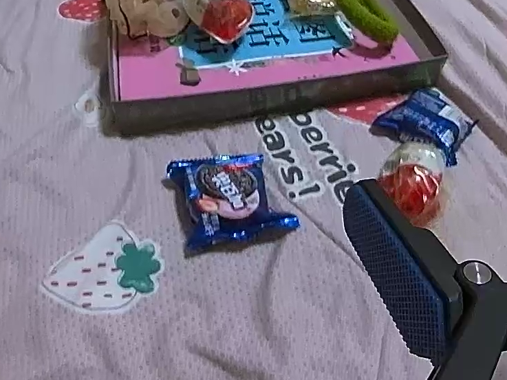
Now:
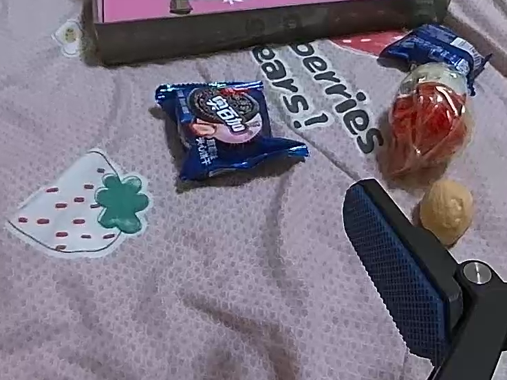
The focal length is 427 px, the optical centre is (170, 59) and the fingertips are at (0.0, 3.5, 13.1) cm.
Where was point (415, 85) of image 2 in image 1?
[397, 165]
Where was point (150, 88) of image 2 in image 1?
[162, 161]
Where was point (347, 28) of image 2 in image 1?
[343, 96]
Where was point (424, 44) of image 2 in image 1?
[413, 115]
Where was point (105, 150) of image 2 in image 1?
[123, 221]
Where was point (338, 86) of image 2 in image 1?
[331, 158]
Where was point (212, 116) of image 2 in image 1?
[216, 192]
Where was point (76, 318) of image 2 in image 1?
[100, 363]
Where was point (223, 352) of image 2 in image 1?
out of view
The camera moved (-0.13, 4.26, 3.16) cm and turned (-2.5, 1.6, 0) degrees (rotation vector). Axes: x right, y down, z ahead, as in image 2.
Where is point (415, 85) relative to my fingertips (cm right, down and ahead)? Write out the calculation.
Match in image 1: (397, 165)
Lens distortion: too large to triangulate
Estimated depth ~ 21.3 cm
Right of the camera ~ 14.0 cm
Down from the camera ~ 1.5 cm
From the fingertips = (right, down, depth) - fingertips = (14.0, 1.5, 21.3) - (0.0, 3.5, 13.1) = (14.0, -2.0, 8.2) cm
Would closing now pinch that exact spot? no
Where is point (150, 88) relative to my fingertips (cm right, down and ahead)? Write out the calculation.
Match in image 1: (162, 161)
Lens distortion: small
Corrected for the turn = (162, 161) rotated by (2.5, -1.6, 0) degrees = (150, 142)
Parallax in y = 142 - 88 = 54 px
Pixels from centre = 142 - 59 = 83 px
Depth = (focal length * move down - pixels from centre * move ahead) / parallax = (427 * 4.26 - 83 * 3.16) / 54 = (1819.02 - 262.28) / 54 = 1556.74 / 54 = 28.8 cm
Right of the camera = (x - centre x) * depth / focal length = (150 - 170) * 28.8 / 427 = -1.3 cm
Down from the camera = (y - centre y) * depth / focal length = (88 - 59) * 28.8 / 427 = 2.0 cm
From the fingertips = (right, down, depth) - fingertips = (-1.3, 2.0, 28.8) - (0.0, 3.5, 13.1) = (-1.3, -1.5, 15.7) cm
Would closing now pinch that exact spot? no
